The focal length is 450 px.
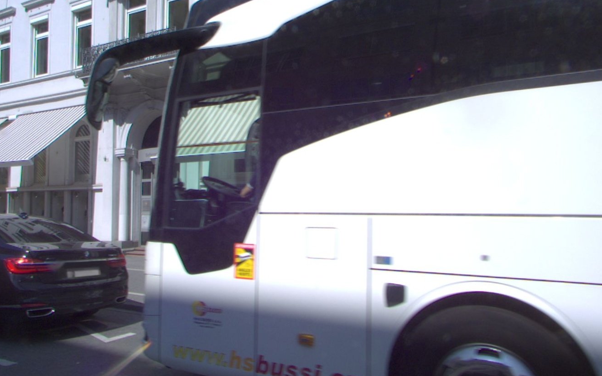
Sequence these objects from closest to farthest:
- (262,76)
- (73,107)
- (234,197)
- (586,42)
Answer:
1. (586,42)
2. (262,76)
3. (234,197)
4. (73,107)

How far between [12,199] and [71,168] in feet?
12.2

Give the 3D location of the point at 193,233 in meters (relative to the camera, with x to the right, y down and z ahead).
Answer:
(-0.82, 0.33, 3.38)

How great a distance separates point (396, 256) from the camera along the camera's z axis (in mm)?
2784

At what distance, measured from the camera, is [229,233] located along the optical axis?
3.31m

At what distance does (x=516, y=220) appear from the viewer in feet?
8.36

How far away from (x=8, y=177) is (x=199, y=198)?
18450 millimetres

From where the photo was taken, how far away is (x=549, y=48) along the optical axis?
8.24ft

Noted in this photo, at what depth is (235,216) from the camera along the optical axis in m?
3.29

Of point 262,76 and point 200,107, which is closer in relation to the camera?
point 262,76

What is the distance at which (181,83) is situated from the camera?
145 inches

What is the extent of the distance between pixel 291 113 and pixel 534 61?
1.47 meters

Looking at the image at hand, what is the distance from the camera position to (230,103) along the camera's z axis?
347cm

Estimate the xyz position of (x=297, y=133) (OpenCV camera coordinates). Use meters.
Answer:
(-0.03, -0.36, 3.07)

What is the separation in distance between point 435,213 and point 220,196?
1.70 m

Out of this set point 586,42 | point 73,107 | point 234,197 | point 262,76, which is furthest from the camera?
point 73,107

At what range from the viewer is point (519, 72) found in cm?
253

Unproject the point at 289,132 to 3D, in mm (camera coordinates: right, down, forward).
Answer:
(-85, -370, 3130)

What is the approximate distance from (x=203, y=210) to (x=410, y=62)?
1.87m

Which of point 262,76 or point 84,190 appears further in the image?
point 84,190

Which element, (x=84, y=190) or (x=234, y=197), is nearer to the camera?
(x=234, y=197)

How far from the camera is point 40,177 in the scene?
57.2 ft

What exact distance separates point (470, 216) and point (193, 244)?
1.95 meters
